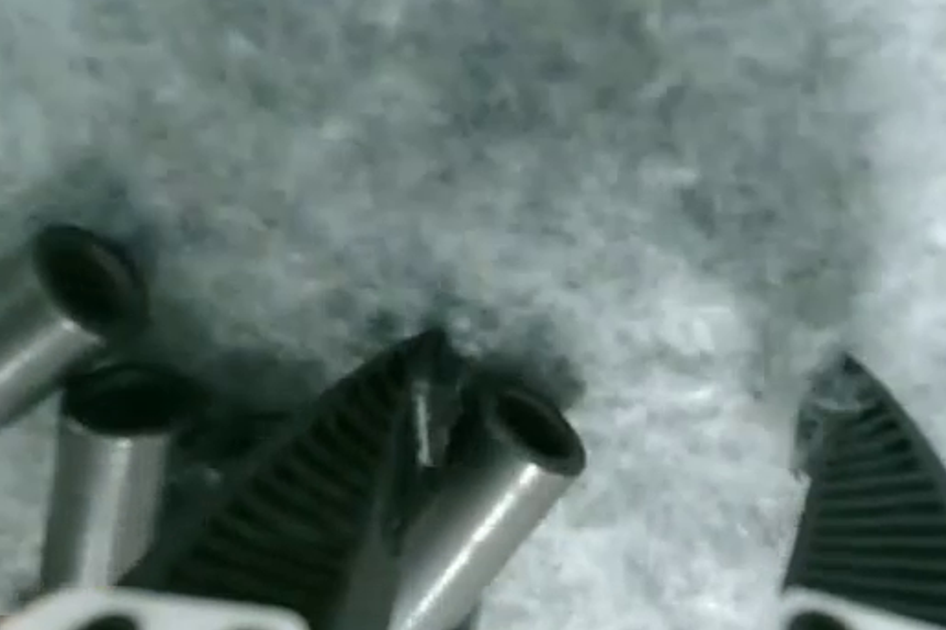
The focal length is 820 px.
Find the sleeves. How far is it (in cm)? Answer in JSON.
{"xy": [4, 335], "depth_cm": 9.8}
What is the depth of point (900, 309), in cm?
11.1
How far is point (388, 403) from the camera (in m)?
0.102
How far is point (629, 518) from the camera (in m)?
0.120
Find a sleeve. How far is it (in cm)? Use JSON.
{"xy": [473, 506], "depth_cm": 10.7}
